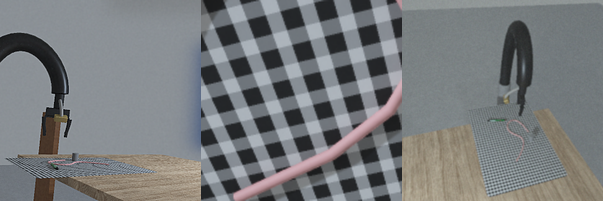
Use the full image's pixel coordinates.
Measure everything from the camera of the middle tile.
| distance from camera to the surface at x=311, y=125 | 20 centimetres |
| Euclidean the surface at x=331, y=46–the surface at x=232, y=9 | 4 centimetres |
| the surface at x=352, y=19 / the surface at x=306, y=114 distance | 5 centimetres |
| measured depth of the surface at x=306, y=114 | 20 centimetres |
